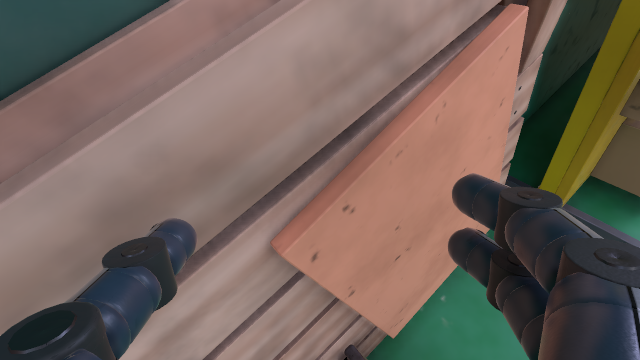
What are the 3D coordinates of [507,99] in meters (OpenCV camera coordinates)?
(0.208, -0.089, 0.355)

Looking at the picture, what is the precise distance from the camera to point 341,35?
0.622 ft

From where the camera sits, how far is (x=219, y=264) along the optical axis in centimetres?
22.5

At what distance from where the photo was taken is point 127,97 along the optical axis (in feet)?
0.741

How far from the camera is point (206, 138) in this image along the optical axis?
16.9 cm

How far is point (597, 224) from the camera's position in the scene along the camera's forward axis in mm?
650

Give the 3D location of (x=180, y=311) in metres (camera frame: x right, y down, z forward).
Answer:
(-0.098, 0.092, 0.225)

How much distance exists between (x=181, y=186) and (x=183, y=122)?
3.7 centimetres

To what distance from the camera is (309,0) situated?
166 mm

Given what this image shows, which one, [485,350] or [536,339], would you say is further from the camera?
[485,350]

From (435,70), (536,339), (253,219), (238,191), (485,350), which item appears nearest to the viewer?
(536,339)

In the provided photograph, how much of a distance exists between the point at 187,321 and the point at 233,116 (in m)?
0.160

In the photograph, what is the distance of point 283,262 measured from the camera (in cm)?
27.4

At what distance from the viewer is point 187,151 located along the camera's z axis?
166 millimetres

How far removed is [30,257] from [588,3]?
1.042 m

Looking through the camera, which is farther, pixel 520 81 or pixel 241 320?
pixel 520 81

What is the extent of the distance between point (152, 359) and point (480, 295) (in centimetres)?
62.9

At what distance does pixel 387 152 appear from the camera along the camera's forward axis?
0.834 feet

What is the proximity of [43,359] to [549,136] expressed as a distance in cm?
102.1

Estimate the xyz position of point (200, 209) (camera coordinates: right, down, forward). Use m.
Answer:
(-0.071, 0.018, 0.190)

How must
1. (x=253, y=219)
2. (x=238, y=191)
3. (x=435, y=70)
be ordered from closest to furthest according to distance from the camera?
(x=238, y=191), (x=253, y=219), (x=435, y=70)

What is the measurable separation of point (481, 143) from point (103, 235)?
373 millimetres

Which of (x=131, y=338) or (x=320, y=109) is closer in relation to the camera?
(x=131, y=338)
